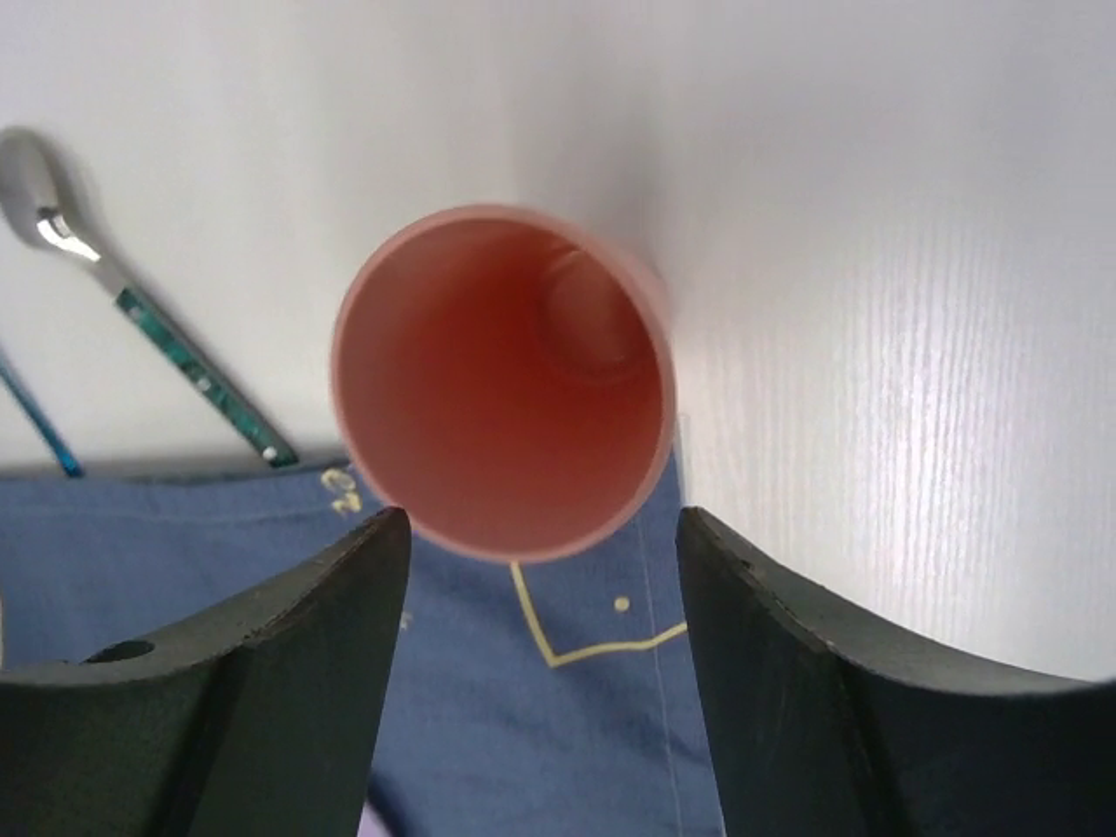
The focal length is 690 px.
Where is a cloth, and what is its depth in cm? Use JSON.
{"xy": [544, 714], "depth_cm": 34.0}
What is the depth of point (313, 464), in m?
0.326
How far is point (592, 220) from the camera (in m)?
0.267
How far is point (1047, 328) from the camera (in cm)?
23.9
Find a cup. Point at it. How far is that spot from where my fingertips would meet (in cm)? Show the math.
Where the fingertips would meet: at (540, 517), depth ≈ 14.9 cm
Cup: at (501, 365), depth ≈ 25.0 cm
Forward = object depth - fingertip depth = 25.0 - 14.9 = 10.1 cm
Right of the fingertips ≈ -1.7 cm
Down from the fingertips ≈ -4.2 cm
Straight-line distance = sqrt(forward^2 + right^2 + down^2) = sqrt(10.1^2 + (-1.7)^2 + (-4.2)^2) = 11.1 cm
